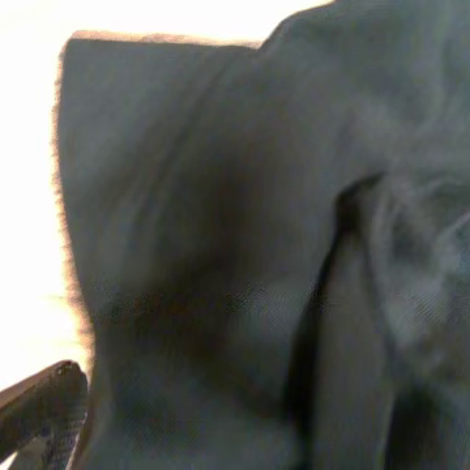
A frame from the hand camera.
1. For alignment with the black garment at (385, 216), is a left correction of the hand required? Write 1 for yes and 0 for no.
0
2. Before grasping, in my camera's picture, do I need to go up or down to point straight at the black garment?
up
